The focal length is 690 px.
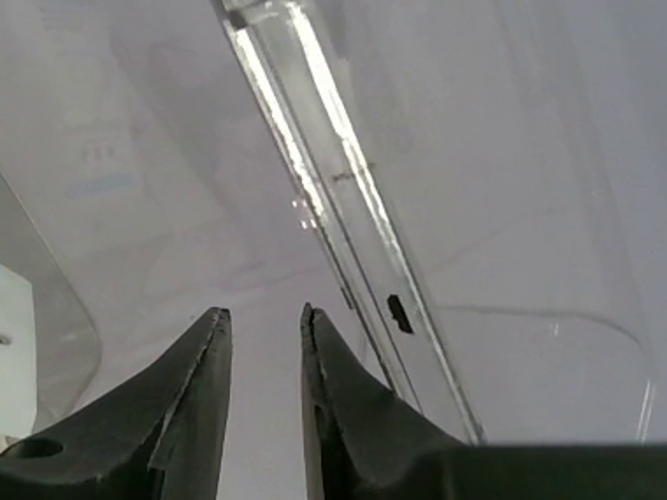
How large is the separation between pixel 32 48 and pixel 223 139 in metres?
0.115

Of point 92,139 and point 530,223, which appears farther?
point 530,223

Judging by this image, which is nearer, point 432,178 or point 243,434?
point 432,178

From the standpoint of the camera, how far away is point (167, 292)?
407 millimetres

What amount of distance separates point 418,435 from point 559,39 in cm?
37.3

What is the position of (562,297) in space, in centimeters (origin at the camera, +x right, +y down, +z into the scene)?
(14.0, 2.9, 42.9)

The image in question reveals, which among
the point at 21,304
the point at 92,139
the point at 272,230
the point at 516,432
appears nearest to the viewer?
the point at 21,304

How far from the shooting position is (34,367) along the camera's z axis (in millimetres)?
315

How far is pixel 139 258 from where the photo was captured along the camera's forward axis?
0.398 m

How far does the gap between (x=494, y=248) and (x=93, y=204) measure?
0.241m

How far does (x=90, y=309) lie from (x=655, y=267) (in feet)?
1.104

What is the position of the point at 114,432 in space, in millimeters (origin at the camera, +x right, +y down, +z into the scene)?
(-26, 22, 80)

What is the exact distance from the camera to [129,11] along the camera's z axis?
38.3 centimetres

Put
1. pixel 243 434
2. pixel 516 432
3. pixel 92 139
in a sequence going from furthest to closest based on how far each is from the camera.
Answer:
pixel 243 434
pixel 516 432
pixel 92 139

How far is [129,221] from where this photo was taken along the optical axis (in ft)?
1.285

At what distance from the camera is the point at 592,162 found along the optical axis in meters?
0.415

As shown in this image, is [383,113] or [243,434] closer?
[383,113]

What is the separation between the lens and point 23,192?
0.371m

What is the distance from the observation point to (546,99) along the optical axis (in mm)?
411

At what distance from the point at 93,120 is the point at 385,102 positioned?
0.174m

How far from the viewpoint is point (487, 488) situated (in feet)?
0.128

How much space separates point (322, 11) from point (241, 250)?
15.6 cm

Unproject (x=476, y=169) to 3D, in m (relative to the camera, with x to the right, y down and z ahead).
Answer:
(0.086, -0.049, 0.424)
